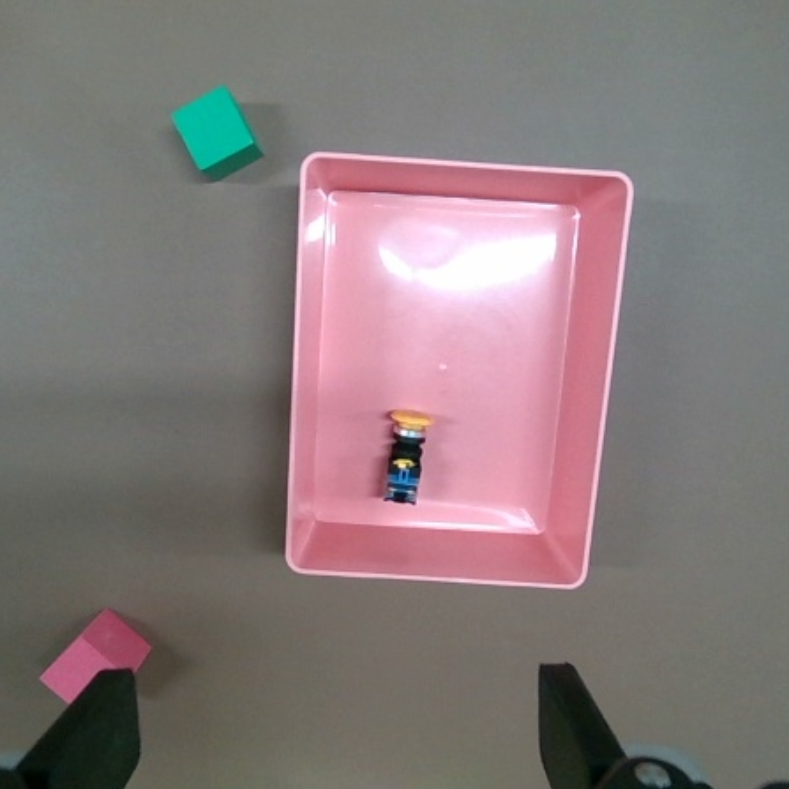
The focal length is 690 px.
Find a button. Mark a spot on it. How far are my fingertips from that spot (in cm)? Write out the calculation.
Where the fingertips would meet: pixel (338, 675), depth ≈ 16.4 cm
Button: pixel (410, 456), depth ≈ 59.3 cm
Forward = object depth - fingertip depth = 59.3 - 16.4 = 42.9 cm
Right of the fingertips ≈ 3.4 cm
Down from the fingertips ≈ -3.4 cm
Straight-line distance = sqrt(forward^2 + right^2 + down^2) = sqrt(42.9^2 + 3.4^2 + (-3.4)^2) = 43.2 cm
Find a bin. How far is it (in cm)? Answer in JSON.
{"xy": [468, 166], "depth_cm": 49.2}
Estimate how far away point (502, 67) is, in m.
0.563
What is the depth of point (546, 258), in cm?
59.2
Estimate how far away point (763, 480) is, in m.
0.629
